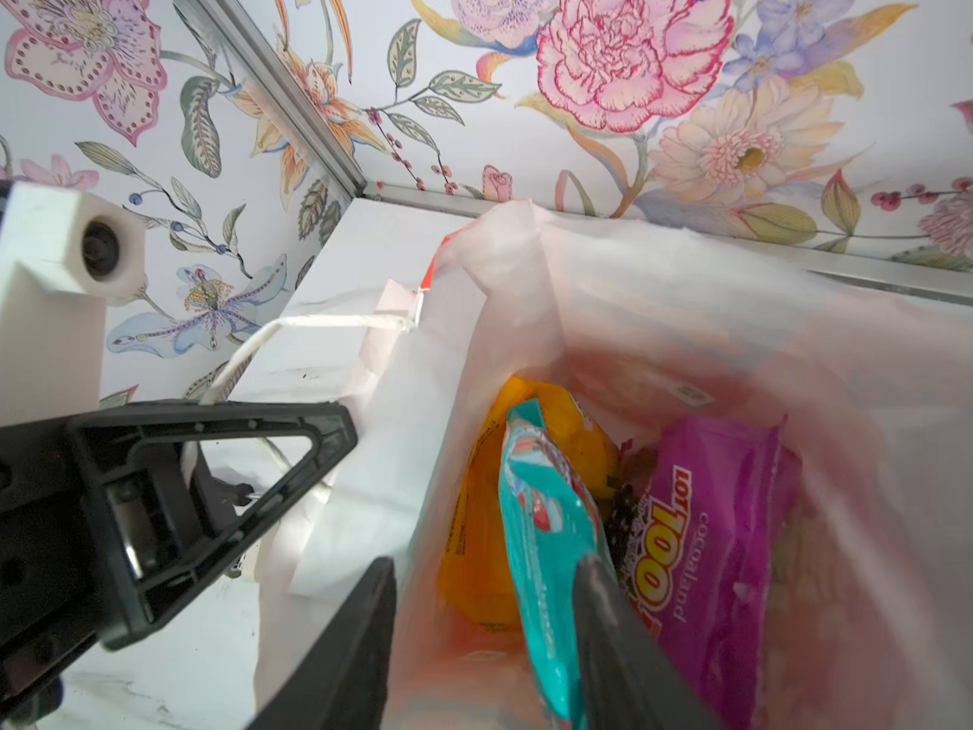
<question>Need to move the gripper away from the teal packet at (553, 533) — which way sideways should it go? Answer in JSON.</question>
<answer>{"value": "left"}</answer>
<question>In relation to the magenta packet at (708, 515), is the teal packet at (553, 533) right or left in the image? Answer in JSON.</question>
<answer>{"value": "left"}</answer>
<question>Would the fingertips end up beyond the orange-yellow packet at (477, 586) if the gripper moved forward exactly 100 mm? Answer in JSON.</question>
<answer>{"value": true}</answer>
